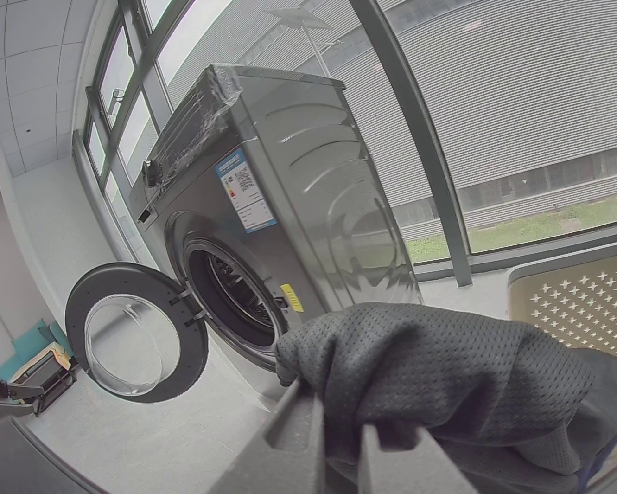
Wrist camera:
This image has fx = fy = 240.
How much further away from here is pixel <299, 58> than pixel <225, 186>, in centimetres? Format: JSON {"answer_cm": 54.7}
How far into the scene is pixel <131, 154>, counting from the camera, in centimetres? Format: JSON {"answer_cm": 214.3}
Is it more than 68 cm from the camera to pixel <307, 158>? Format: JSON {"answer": false}
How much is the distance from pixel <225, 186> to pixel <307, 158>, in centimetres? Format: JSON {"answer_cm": 13.6}
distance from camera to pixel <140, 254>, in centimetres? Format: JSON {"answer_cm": 316.6}
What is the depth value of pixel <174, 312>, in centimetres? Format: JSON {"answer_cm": 63.7}
